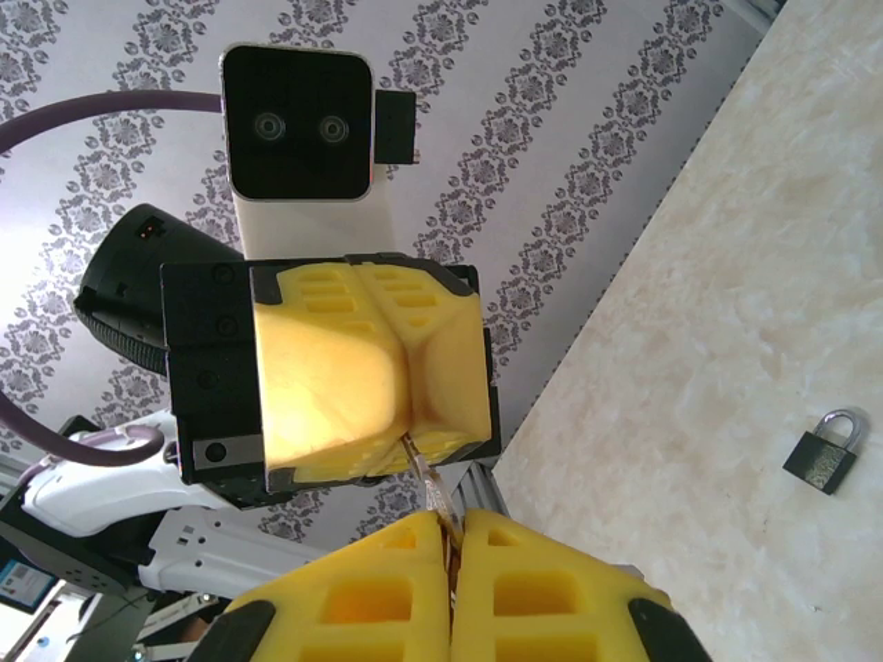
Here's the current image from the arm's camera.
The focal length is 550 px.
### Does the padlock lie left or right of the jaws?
right

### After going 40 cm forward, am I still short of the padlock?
no

